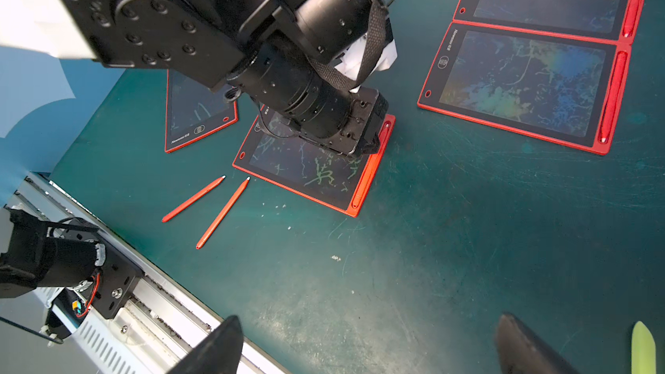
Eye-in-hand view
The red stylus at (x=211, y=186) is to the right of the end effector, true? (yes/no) No.
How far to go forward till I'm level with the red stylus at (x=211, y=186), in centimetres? 30.7
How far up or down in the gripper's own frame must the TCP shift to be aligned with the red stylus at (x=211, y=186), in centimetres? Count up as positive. -10.0
